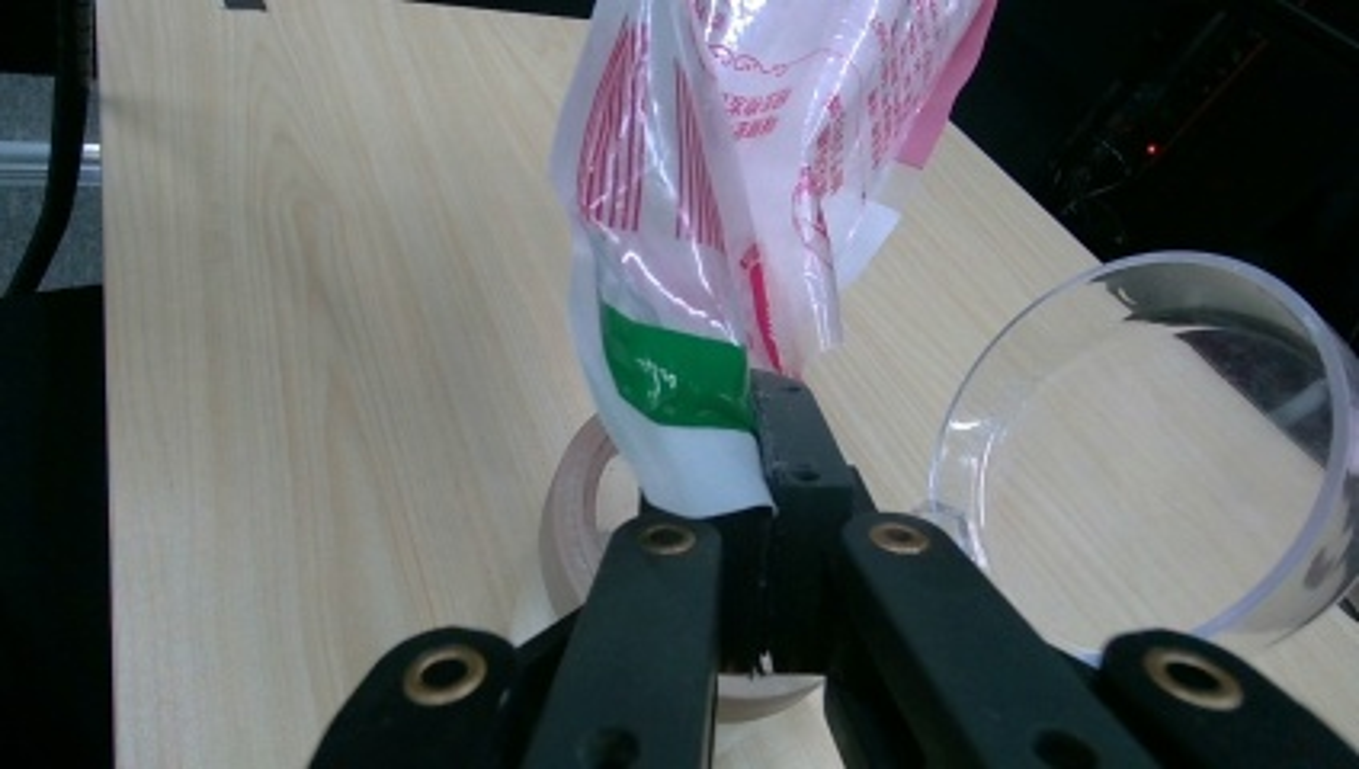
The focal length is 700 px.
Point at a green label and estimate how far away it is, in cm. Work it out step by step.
Position in the image: (681, 376)
Opposite edges: (608, 356), (749, 400)
Size in the image = sqrt((749 - 608)^2 + (400 - 356)^2) = 148 px
Physical size ≈ 2.0 cm
Distance = focal length * physical size / size in the image = 700 * 2.0 / 148 = 9.5 cm
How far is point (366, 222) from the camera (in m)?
0.32
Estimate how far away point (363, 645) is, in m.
0.21
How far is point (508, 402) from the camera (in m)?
0.28
